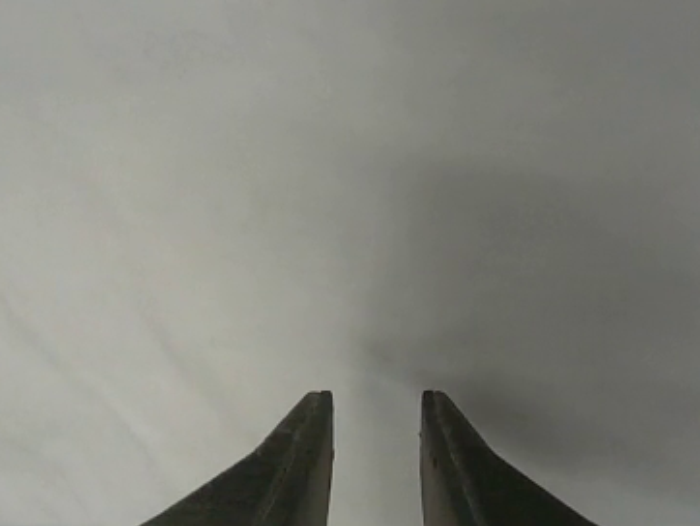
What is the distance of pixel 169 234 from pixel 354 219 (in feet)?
0.160

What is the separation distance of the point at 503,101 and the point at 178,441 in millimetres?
128

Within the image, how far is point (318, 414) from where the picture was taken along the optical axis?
12.8 centimetres

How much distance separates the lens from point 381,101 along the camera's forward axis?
0.147 m

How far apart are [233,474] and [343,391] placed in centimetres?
7.9

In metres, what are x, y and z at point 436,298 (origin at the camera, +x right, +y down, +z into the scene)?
(0.018, 0.008, 0.158)

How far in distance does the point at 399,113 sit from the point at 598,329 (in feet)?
0.187

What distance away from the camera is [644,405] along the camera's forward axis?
0.485 ft

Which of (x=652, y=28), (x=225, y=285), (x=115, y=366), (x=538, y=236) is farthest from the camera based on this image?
(x=115, y=366)

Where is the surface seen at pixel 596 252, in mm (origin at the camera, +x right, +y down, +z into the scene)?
(46, -2, 141)

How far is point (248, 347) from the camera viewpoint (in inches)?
7.24

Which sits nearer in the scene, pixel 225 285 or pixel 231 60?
pixel 231 60

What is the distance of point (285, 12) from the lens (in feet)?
0.486

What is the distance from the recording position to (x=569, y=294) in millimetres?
146

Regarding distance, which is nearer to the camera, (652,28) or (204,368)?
(652,28)

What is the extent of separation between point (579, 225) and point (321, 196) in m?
0.053

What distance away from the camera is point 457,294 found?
6.15 inches

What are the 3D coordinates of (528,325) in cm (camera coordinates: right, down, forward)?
(3.6, 1.3, 15.2)

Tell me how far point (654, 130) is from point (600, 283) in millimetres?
30

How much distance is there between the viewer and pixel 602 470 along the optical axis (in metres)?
0.158

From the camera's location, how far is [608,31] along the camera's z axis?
0.125m

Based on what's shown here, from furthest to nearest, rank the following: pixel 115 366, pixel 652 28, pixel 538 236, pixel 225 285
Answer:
1. pixel 115 366
2. pixel 225 285
3. pixel 538 236
4. pixel 652 28
